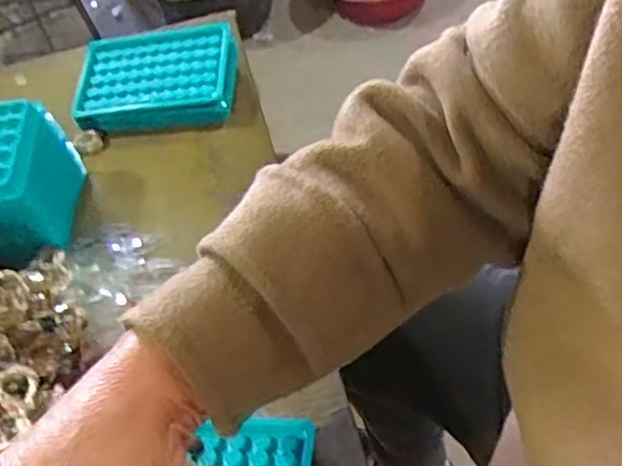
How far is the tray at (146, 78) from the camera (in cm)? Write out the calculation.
Edge pixels: (75, 91), (239, 71)
Real span ≈ 14.4 cm
Apparent span = √((239 - 75)² + (91 - 71)²) = 165 px
Focal length ≈ 670 px
Distance from the camera = focal length × real span / apparent span = 670 × 14.4 / 165 = 58.5 cm
